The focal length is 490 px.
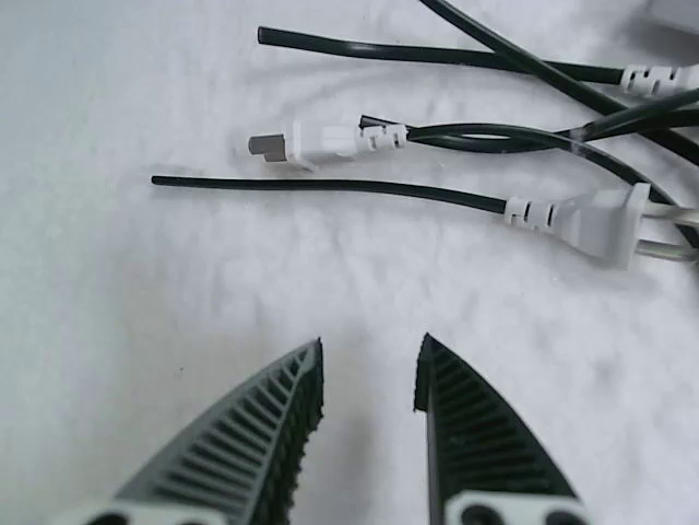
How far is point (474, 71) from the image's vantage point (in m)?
0.177

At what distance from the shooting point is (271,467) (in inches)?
3.45

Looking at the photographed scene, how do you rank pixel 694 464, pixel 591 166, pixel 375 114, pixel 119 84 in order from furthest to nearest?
pixel 119 84
pixel 375 114
pixel 591 166
pixel 694 464

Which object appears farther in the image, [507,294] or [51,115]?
[51,115]

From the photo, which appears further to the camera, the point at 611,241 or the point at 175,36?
the point at 175,36

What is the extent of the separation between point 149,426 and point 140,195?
3.39 inches

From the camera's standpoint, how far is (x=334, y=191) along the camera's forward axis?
0.175 metres

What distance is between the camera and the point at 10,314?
0.188 m

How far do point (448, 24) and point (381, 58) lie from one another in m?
0.028

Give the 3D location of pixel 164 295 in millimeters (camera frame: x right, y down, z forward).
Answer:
(-66, 11, 177)

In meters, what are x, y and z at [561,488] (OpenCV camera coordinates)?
(0.034, 0.036, 0.080)

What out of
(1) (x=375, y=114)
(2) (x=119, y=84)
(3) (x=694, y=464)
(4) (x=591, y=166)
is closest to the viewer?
(3) (x=694, y=464)

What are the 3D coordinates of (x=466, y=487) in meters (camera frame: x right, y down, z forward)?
(0.019, 0.037, 0.082)

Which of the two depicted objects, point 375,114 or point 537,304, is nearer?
point 537,304

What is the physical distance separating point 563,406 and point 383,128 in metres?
0.103

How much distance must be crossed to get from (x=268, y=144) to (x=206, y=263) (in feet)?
0.155

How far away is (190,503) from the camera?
3.06 inches

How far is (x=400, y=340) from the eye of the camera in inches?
6.07

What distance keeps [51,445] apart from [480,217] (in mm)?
164

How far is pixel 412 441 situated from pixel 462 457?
59mm

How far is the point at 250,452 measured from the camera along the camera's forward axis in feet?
0.294

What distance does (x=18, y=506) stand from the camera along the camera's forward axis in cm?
16.5

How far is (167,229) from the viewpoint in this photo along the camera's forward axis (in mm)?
185
